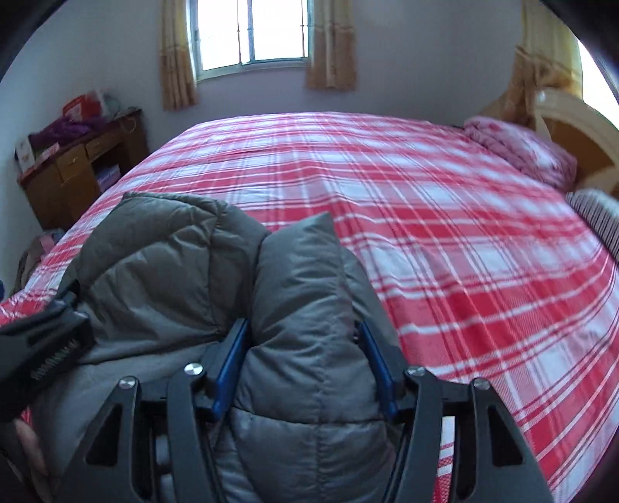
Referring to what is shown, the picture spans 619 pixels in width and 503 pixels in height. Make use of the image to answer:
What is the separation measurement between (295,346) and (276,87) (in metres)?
2.097

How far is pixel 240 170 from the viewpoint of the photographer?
452 millimetres

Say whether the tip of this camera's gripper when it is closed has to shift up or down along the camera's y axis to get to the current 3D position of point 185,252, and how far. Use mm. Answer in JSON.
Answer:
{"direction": "up", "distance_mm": 42}

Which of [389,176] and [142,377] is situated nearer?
[142,377]

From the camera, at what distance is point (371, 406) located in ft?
0.214

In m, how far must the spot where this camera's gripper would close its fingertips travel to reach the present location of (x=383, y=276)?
0.134

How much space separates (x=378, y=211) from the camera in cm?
32.3

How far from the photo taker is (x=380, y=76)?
1426 mm

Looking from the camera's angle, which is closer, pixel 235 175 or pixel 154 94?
pixel 235 175

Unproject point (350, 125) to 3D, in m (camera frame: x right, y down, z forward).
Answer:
(0.186, -0.541, 0.797)

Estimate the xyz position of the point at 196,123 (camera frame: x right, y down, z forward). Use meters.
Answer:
(-0.944, -1.249, 1.678)

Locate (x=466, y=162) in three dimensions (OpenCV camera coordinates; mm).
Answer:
(491, -306, 538)

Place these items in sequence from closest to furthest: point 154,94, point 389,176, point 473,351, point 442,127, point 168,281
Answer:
point 168,281 → point 473,351 → point 389,176 → point 442,127 → point 154,94

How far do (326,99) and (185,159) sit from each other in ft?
5.252

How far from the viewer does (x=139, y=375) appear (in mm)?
79

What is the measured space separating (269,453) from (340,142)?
26.07 inches

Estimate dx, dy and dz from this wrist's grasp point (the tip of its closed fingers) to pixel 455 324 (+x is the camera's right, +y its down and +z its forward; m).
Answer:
(0.147, 0.022, 0.061)

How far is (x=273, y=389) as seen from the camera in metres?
0.070

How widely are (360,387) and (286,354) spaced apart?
1.11 inches

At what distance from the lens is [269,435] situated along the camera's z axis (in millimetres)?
59

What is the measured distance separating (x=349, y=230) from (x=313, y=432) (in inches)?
10.12

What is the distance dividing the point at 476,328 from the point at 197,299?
0.240m

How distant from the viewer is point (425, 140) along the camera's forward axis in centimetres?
67.6

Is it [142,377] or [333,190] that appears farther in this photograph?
[333,190]

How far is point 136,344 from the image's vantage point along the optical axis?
0.295 feet

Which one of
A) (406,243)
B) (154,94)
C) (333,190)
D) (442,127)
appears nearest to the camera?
(406,243)

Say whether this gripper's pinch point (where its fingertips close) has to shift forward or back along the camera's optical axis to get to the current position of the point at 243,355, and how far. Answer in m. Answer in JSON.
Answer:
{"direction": "back", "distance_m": 0.040}
